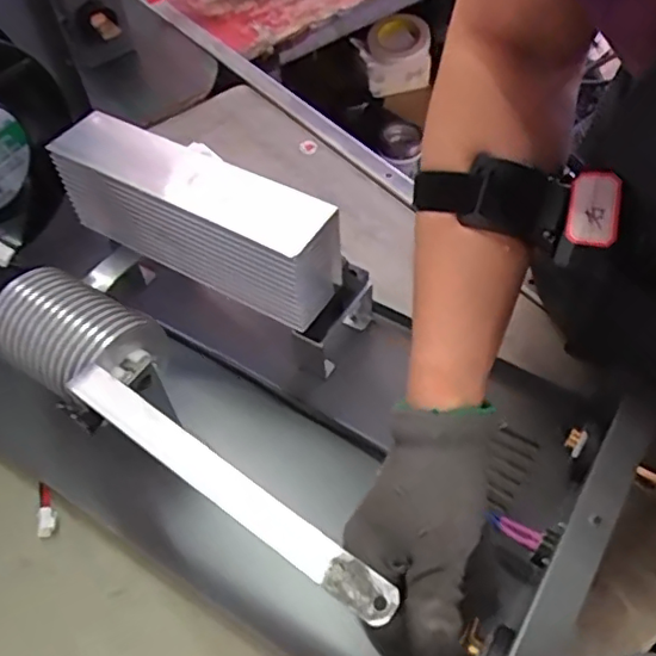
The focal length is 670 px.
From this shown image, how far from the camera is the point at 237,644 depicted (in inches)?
14.83

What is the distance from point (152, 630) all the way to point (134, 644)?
1.2 centimetres

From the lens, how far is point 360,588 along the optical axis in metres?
0.278

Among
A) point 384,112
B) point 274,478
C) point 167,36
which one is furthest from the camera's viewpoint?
point 384,112

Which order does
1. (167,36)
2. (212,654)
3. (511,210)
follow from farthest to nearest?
(167,36) → (212,654) → (511,210)

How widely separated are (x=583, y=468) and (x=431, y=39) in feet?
3.848

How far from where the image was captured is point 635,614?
14.85 inches

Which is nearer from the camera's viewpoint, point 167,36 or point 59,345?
point 59,345

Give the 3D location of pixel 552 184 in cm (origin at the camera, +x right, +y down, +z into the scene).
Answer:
(11.6, -7.4, 34.4)

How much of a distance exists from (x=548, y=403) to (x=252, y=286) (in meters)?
0.212

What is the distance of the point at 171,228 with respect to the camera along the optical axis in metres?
0.407

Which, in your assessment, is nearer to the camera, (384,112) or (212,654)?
(212,654)

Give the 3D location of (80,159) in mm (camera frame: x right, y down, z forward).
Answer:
(-154, -105, 414)

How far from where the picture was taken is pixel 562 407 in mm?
442

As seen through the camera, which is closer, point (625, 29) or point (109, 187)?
point (625, 29)

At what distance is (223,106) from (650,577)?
1.950 ft

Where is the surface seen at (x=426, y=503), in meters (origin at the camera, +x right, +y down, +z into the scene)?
(0.049, 0.087, 0.330)

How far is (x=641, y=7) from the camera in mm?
216

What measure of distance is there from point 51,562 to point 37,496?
4.5 cm

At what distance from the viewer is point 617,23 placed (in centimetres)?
22.9

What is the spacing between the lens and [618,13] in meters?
0.227

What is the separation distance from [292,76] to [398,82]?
270 mm

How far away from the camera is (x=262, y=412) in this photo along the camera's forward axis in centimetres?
50.3
